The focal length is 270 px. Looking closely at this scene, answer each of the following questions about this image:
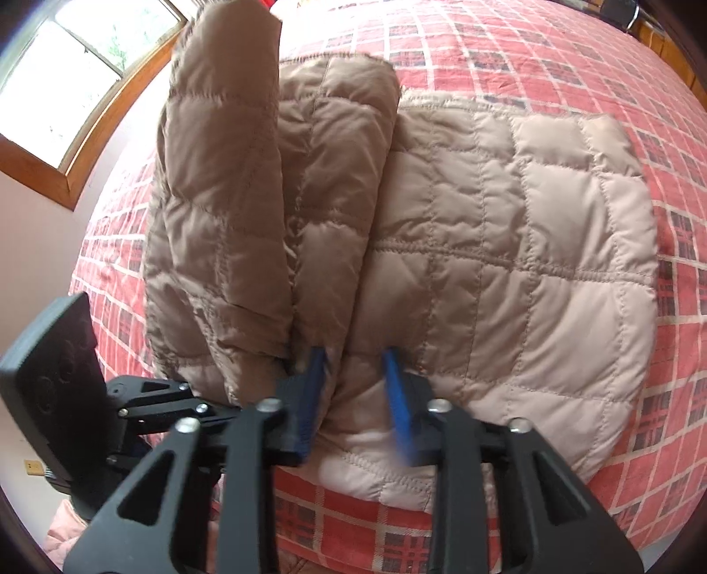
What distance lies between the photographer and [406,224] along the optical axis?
0.463 ft

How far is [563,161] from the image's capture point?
116 mm

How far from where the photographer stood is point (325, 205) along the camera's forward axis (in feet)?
0.430

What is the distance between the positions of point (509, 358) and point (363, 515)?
0.125m

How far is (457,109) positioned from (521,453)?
0.198 metres

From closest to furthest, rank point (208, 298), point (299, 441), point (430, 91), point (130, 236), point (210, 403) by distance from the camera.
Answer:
point (299, 441), point (208, 298), point (210, 403), point (430, 91), point (130, 236)

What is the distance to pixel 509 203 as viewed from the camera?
12.4cm

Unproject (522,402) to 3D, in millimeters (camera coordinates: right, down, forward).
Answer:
(79, 54, 101)

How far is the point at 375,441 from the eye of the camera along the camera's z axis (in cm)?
12.3

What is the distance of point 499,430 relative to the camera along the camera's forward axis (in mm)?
69

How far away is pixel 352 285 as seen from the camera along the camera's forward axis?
0.427ft

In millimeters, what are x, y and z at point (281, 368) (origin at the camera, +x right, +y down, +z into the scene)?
(-36, 40, 128)

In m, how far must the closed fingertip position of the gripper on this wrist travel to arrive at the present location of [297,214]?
0.081

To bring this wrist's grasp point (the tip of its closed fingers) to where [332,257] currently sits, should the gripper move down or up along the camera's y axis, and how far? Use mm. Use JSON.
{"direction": "up", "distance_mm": 51}

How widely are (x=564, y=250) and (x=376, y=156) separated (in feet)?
0.371

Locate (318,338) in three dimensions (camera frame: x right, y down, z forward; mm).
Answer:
(-17, 24, 128)

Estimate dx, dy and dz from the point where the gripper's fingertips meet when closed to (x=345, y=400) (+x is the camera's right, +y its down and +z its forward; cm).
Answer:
(-0.6, 2.1, 0.3)

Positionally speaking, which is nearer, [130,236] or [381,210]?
[381,210]

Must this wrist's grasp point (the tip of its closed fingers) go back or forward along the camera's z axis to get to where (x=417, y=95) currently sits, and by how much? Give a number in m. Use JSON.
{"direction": "forward", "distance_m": 0.034}

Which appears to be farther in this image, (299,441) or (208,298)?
(208,298)

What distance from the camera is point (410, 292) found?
13.2 centimetres

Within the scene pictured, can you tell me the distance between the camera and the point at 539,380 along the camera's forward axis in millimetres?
101

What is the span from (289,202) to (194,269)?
59 millimetres

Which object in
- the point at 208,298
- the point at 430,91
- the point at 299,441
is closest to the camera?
the point at 299,441

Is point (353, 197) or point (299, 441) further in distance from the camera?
point (353, 197)

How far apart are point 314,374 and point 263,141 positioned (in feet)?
0.339

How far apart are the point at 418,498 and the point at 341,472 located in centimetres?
4.5
